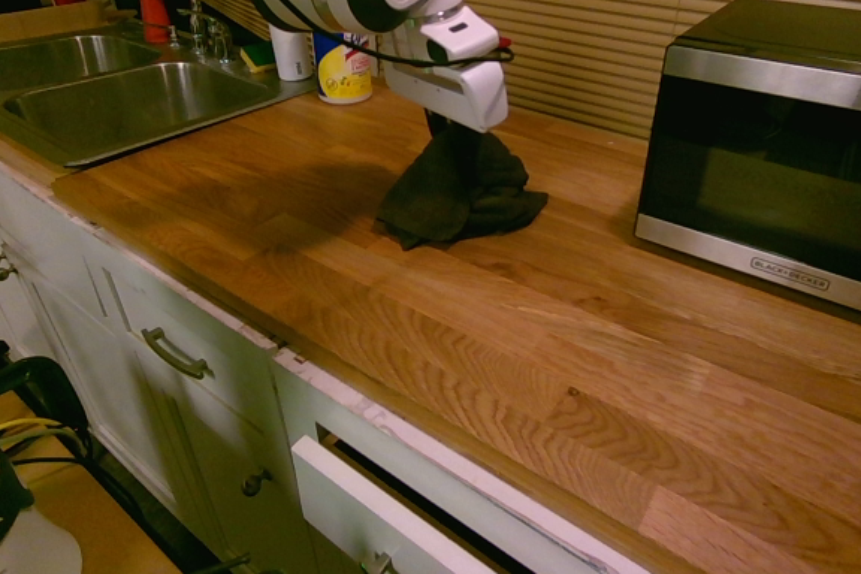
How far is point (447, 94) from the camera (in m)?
0.656
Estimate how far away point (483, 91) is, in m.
0.607
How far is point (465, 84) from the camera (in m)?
0.604
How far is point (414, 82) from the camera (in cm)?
70.3
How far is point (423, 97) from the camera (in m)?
0.703
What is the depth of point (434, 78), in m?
0.667
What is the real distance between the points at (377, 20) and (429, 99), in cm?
17.4
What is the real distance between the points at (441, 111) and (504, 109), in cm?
8.8
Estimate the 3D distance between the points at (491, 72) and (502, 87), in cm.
2.2
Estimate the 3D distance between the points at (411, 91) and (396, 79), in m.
0.032
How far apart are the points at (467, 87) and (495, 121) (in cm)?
4.9
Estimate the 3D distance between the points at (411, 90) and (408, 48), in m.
0.094
